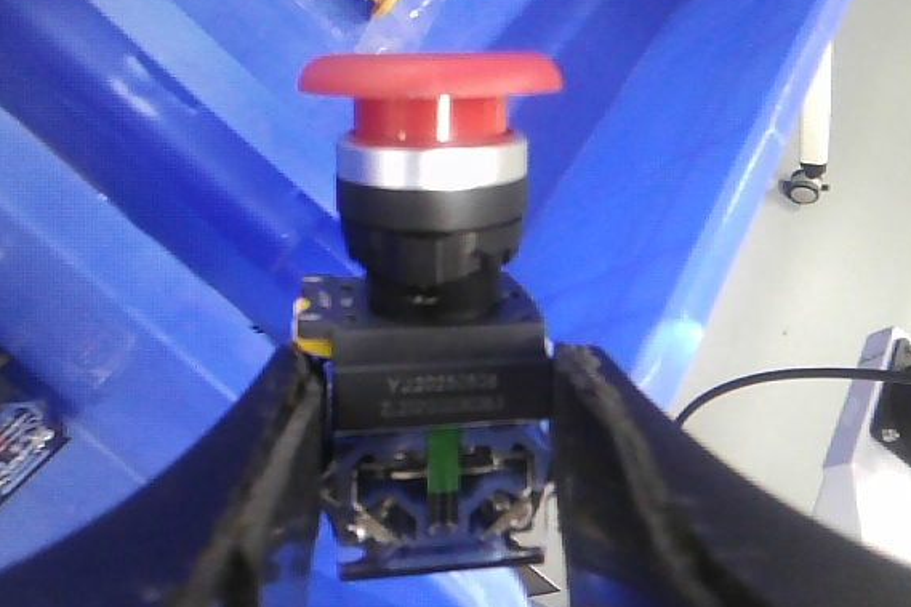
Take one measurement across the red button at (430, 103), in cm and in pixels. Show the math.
Actual size ≈ 1.2 cm
Edges: (430, 55), (430, 146)
Apparent size = 146 − 55 = 91 px
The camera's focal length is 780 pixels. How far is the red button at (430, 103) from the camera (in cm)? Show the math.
Distance from the camera = focal length × actual size / apparent size = 780 × 1.2 / 91 = 10.3 cm
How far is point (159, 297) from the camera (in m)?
0.17
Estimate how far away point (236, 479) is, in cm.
7.9
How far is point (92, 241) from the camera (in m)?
0.17
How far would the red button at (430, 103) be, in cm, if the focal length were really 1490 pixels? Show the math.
Distance from the camera = focal length × actual size / apparent size = 1490 × 1.2 / 91 = 19.6 cm
